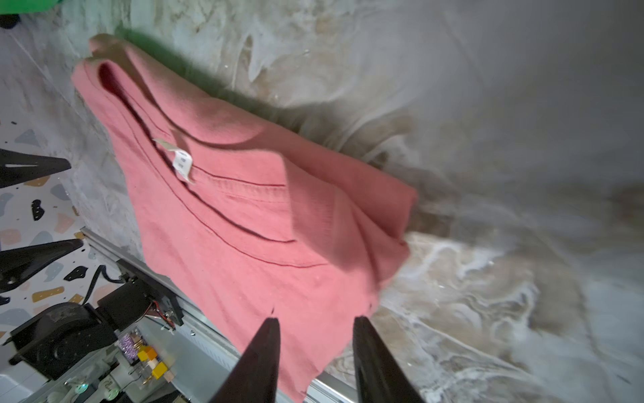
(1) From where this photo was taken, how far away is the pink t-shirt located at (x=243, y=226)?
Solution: 15.6cm.
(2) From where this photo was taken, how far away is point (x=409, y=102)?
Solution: 9.7cm.
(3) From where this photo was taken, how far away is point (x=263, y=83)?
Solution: 13.0cm.
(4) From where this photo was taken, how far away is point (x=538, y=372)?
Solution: 11.1cm.
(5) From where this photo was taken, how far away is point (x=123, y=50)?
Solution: 15.9cm.
